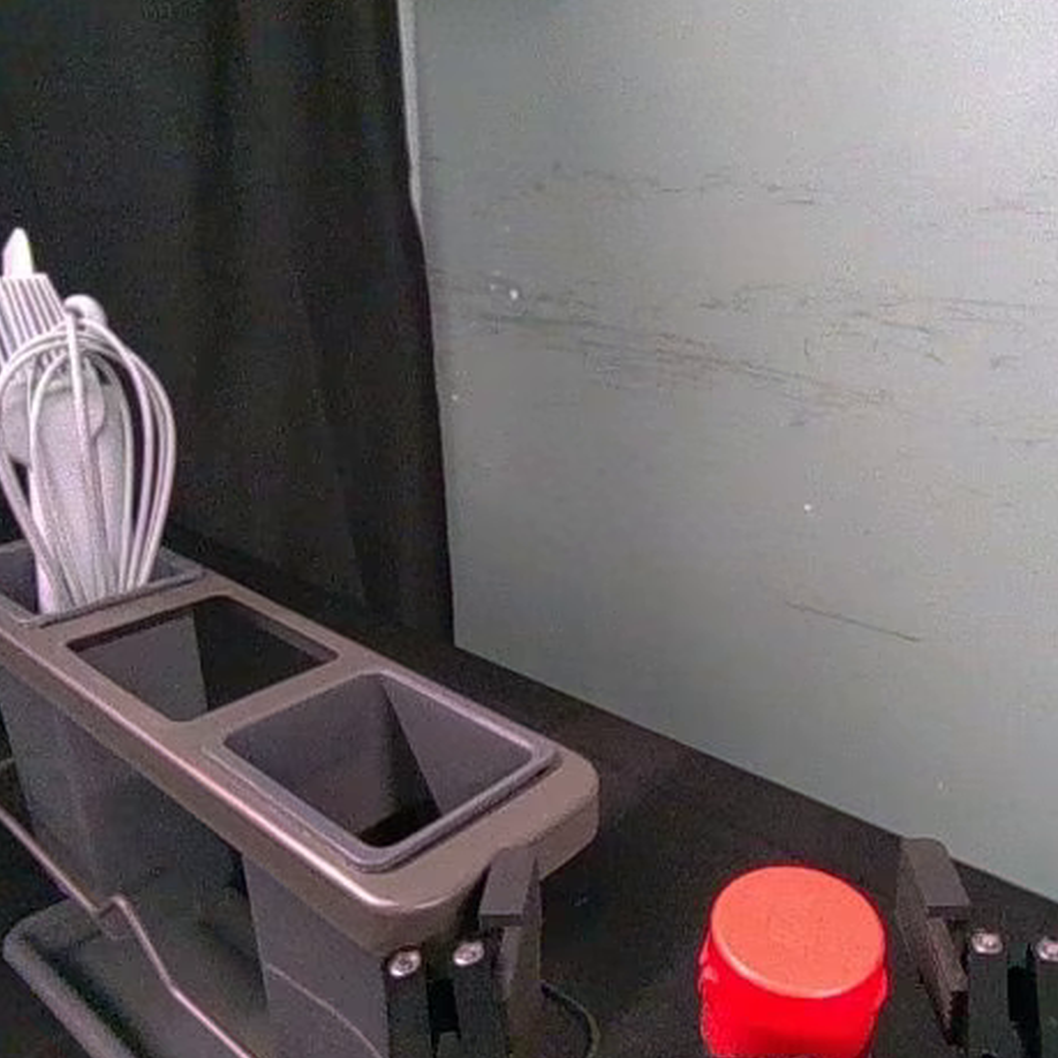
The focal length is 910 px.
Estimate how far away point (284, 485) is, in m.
0.930
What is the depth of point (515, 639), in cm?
100.9
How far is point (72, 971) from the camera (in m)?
0.330
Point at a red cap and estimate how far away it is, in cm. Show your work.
Position in the image: (791, 964)
Opposite edges: (702, 959), (884, 969)
Size in the image = sqrt((884 - 702)^2 + (969 - 959)^2) = 182 px
True size ≈ 2.8 cm
Depth = focal length * true size / size in the image = 910 * 2.8 / 182 = 14.0 cm
